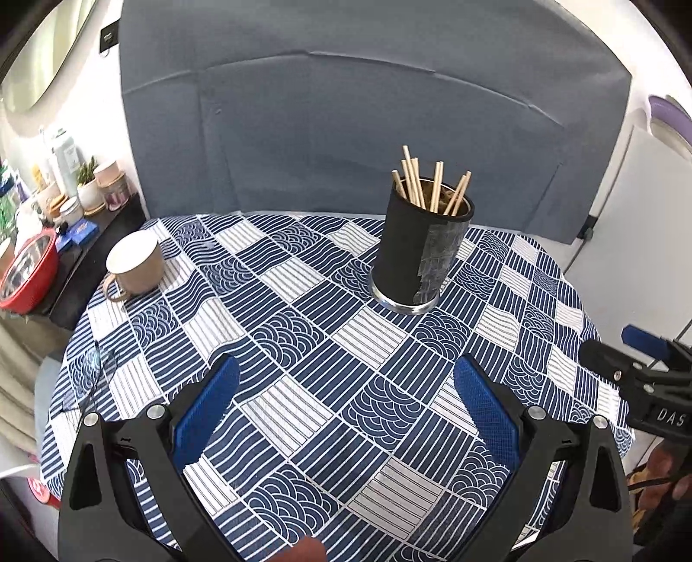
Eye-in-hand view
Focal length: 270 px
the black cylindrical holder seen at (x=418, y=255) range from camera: 31 cm
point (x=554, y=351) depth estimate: 34 cm
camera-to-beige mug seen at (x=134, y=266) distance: 30 cm
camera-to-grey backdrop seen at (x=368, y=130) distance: 41 cm
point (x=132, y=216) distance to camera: 44 cm
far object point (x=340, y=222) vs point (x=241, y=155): Point (x=340, y=222)
